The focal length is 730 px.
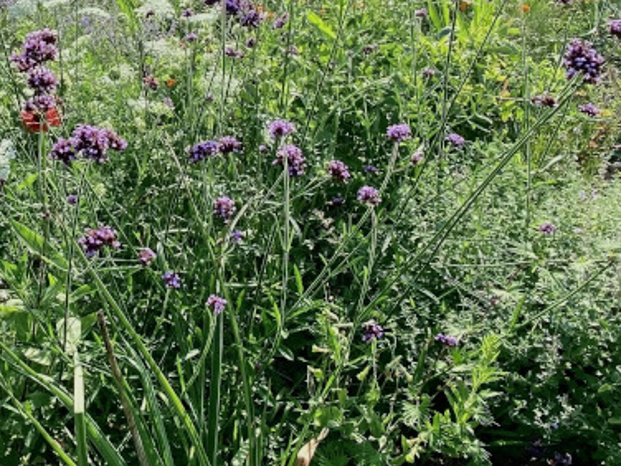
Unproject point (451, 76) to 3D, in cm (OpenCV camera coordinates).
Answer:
(41, -50, 239)

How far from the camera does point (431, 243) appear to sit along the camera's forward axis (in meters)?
1.82

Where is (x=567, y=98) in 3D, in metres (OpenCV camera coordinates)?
(0.55, -0.32, 1.81)

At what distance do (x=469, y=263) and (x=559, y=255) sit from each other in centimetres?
25

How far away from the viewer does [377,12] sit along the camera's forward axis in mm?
2829

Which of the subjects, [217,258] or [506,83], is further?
[506,83]

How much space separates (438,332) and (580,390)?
34 centimetres

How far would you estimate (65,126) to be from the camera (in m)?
1.73

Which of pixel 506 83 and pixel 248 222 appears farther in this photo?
pixel 506 83

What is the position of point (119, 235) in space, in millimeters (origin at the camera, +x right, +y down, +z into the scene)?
(-508, 9, 1892)

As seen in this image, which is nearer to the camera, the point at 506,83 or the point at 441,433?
the point at 441,433

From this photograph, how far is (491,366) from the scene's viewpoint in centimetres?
179

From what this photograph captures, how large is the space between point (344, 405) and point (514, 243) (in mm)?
681

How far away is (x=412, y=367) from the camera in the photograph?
1922 mm

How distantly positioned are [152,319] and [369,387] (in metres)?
0.58

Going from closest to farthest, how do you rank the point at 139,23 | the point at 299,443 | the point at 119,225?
the point at 299,443, the point at 119,225, the point at 139,23

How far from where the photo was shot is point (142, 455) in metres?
1.43

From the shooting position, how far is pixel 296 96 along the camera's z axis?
2.48 m

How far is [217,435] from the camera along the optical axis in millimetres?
1572

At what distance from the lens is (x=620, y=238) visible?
2138 millimetres

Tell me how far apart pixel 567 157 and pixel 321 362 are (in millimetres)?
1171

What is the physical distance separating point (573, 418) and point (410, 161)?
0.66 m

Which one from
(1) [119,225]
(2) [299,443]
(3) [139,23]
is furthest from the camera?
(3) [139,23]
